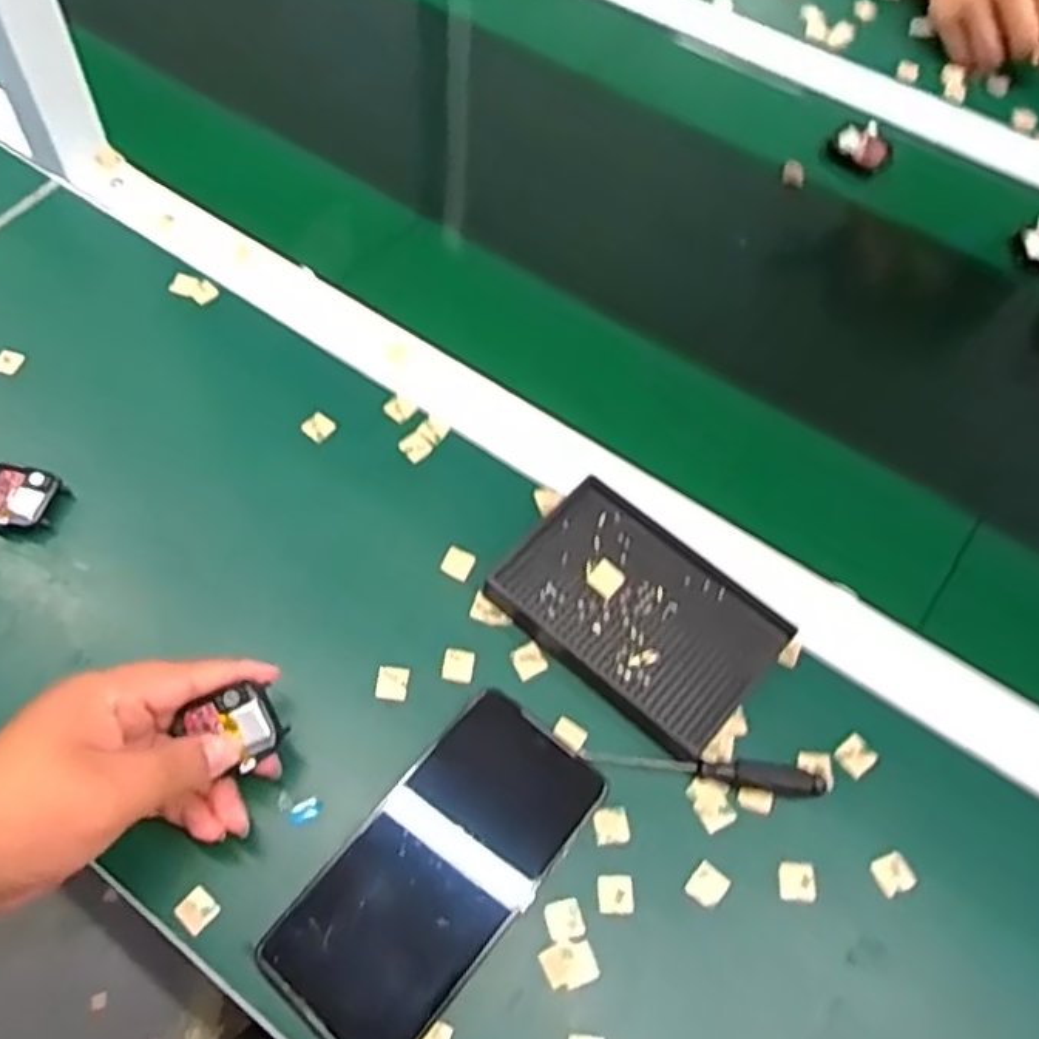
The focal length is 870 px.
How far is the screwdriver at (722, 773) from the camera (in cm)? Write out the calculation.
Edges: (585, 756), (828, 790)
True size across the line of sight ≈ 11.9 cm
Size in pixels = sqrt((828 - 585)^2 + (790 - 756)^2) = 245 px
Distance = focal length * true size / size in pixels = 870 * 11.9 / 245 = 42.3 cm
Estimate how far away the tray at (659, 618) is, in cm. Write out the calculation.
Edges: (526, 539), (743, 703)
True size across the line of sight ≈ 14.3 cm
Size in pixels = sqrt((743 - 526)^2 + (703 - 539)^2) = 272 px
Distance = focal length * true size / size in pixels = 870 * 14.3 / 272 = 45.7 cm
